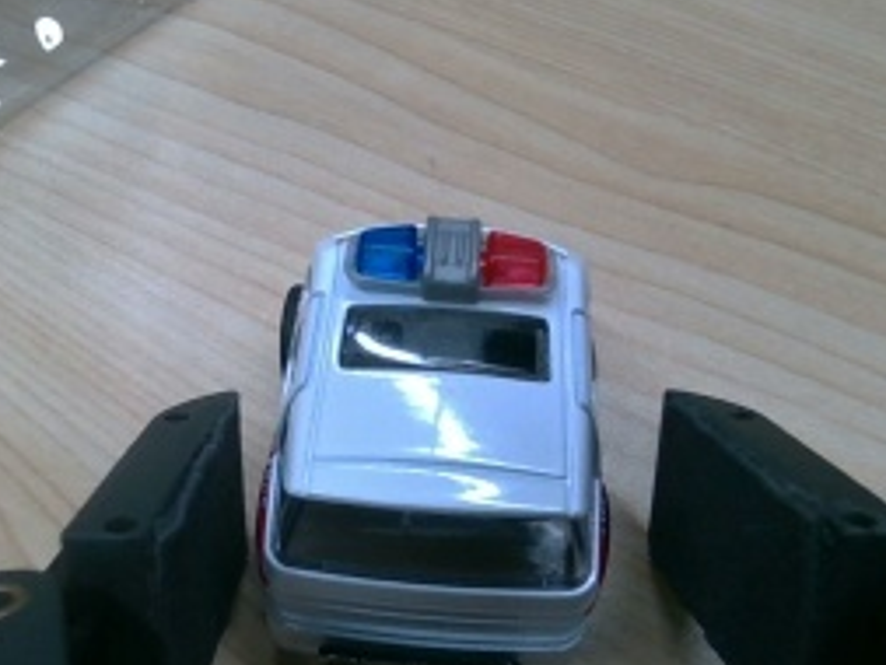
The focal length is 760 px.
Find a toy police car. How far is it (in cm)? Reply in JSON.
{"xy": [432, 495], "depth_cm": 7.5}
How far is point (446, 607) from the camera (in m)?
0.075
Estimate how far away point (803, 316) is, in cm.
12.8
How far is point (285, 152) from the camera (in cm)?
14.7
